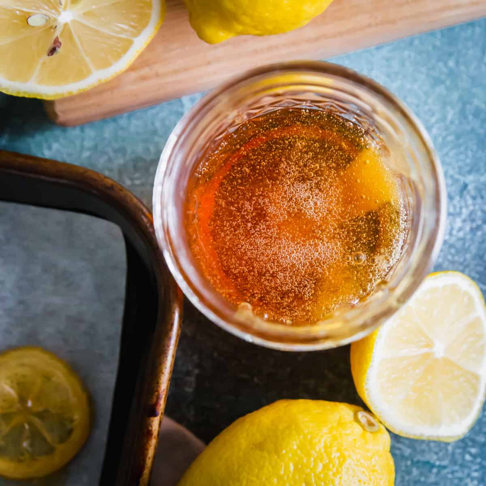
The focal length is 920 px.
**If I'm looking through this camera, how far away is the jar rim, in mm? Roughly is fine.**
258

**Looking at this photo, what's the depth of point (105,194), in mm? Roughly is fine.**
272

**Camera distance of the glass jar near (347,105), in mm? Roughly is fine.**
264

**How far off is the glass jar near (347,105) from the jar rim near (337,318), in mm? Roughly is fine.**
61

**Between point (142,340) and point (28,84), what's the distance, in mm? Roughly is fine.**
89

